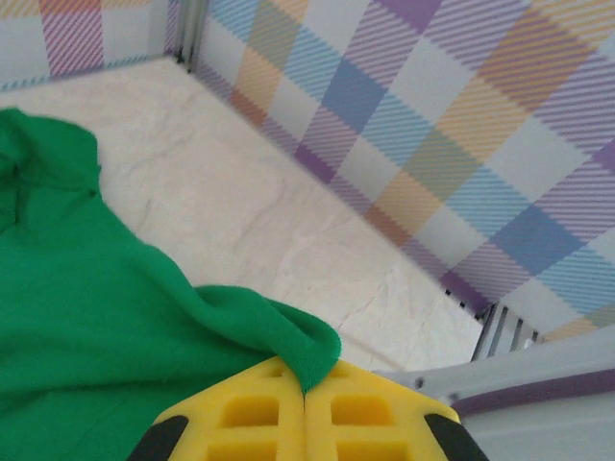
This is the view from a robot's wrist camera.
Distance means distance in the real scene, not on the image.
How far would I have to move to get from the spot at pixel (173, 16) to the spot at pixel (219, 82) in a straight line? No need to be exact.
It comes to 133 mm.
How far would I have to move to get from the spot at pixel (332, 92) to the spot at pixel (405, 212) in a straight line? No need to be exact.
It comes to 235 mm.
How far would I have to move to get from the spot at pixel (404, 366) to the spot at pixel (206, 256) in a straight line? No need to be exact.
It comes to 284 mm.
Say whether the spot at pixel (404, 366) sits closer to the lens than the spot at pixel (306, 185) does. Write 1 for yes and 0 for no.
1
